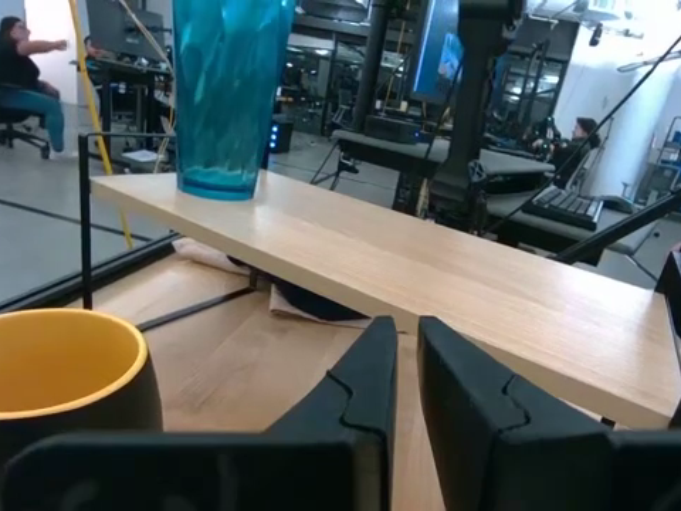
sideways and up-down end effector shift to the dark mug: 0.180 m left, 0.079 m down
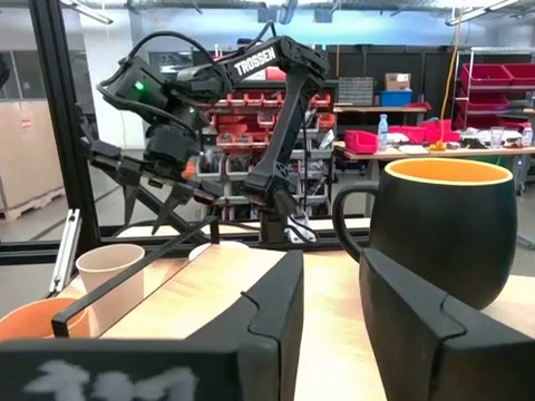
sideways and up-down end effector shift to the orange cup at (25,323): 0.289 m left, 0.190 m down
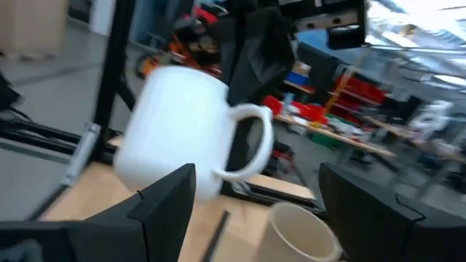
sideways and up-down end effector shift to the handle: 0.004 m left, 0.008 m up
